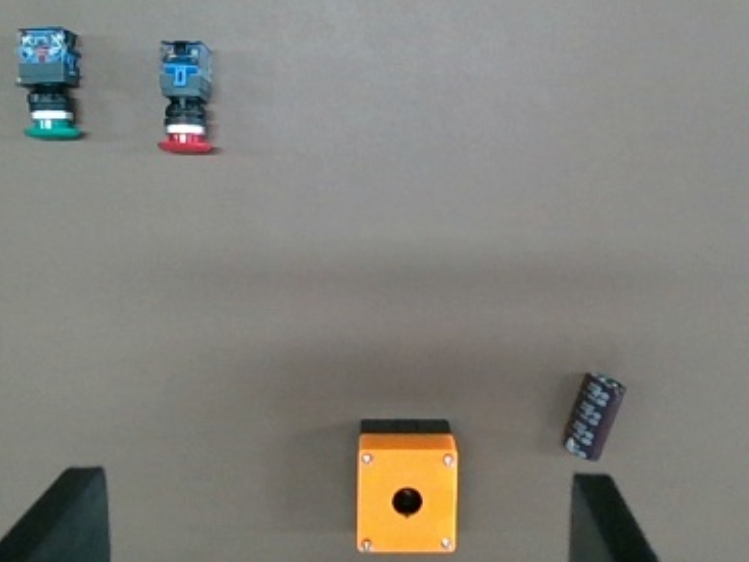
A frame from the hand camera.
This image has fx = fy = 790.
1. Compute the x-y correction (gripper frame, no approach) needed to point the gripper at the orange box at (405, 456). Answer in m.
Right by 0.019m, then down by 0.168m.
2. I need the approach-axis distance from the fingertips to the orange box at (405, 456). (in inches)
15.3in.
